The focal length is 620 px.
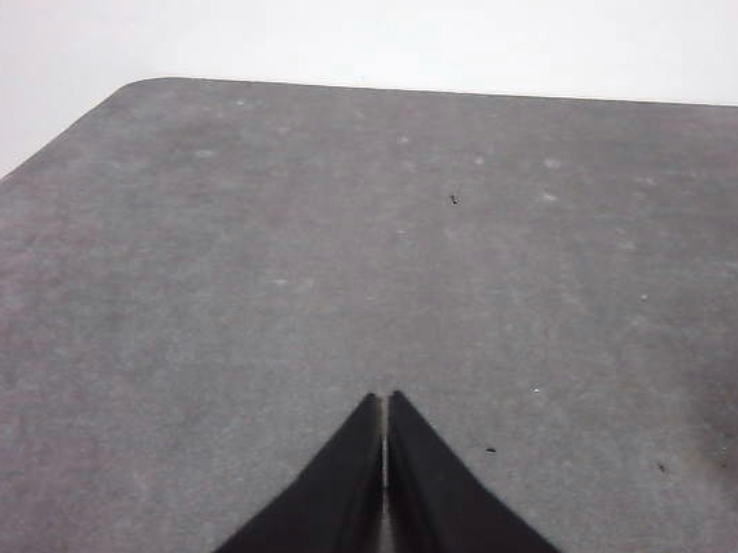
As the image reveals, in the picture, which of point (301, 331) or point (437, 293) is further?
point (437, 293)

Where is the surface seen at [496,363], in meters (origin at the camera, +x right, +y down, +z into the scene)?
(0.066, 0.045, 0.323)

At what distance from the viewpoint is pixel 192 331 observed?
13.22 inches

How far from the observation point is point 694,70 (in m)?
0.689

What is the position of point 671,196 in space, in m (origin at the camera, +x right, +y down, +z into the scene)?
(0.248, -0.066, 0.503)

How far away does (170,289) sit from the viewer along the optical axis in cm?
36.7

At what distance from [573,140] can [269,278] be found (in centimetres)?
36.6

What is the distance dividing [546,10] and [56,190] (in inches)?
20.15

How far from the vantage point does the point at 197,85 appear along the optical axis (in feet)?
2.304

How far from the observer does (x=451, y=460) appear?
94mm

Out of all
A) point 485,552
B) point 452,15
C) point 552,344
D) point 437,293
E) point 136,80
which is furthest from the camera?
point 136,80

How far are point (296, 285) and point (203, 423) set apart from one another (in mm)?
116

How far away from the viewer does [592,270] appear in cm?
40.3

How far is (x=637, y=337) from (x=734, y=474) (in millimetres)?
94

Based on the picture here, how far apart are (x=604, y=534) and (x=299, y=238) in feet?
0.853

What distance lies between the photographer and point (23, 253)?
0.397m

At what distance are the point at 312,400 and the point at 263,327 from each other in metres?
0.062

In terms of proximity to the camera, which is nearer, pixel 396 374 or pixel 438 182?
pixel 396 374

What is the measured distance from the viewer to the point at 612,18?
25.96 inches

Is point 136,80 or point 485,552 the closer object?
point 485,552

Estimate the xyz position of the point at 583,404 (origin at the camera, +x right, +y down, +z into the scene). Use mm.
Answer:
(104, 62, 299)

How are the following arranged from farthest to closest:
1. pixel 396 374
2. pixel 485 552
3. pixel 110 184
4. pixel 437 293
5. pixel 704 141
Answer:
pixel 704 141 > pixel 110 184 > pixel 437 293 > pixel 396 374 > pixel 485 552

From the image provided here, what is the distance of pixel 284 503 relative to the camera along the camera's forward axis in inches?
3.30
